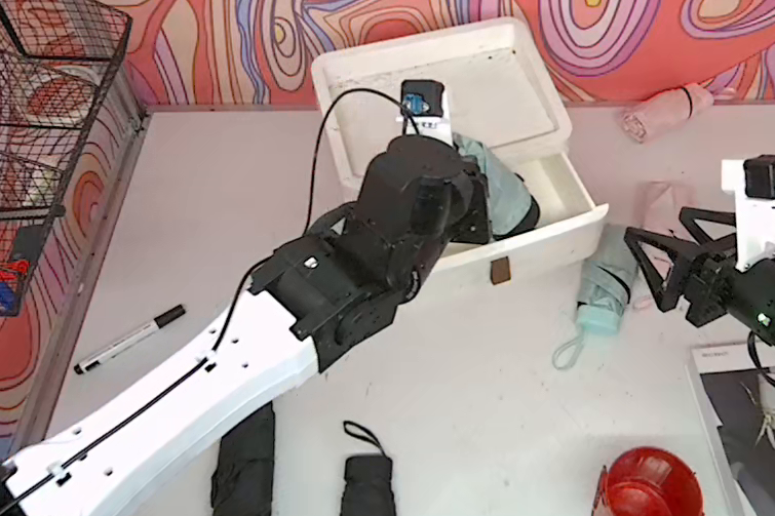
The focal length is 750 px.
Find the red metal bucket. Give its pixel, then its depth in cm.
(650, 503), 82.4 cm
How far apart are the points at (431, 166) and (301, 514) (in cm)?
50.8
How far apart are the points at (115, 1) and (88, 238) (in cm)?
35.2
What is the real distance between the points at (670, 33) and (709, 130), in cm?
17.2
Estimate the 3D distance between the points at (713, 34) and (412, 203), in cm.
80.6
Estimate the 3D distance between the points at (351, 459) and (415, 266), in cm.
40.8
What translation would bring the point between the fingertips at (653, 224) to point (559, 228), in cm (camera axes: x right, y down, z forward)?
-7.3, 1.1, 10.7
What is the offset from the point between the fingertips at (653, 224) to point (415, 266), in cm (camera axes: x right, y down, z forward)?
-21.5, 2.2, -14.7
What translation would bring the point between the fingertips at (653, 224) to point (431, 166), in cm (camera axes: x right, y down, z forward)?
-20.1, -5.1, -17.6
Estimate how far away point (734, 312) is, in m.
0.620
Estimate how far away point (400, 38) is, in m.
0.925
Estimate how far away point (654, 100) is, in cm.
120.5
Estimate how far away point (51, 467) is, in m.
0.417
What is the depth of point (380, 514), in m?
0.818
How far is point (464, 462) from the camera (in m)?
0.877
